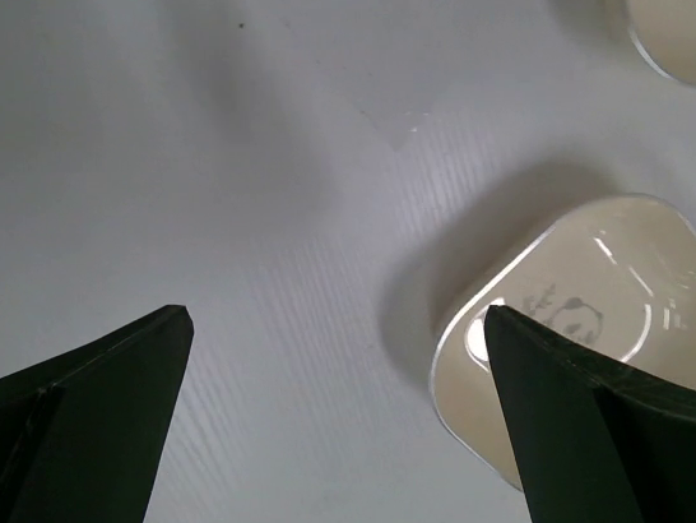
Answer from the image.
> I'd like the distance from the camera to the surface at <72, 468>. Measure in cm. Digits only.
8.9
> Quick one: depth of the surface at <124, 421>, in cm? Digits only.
10.9
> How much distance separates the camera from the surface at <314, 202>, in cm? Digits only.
22.2
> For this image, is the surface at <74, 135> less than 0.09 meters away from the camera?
no
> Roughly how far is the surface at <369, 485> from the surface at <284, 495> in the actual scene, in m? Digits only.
0.047
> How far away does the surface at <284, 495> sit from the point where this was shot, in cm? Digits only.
27.1
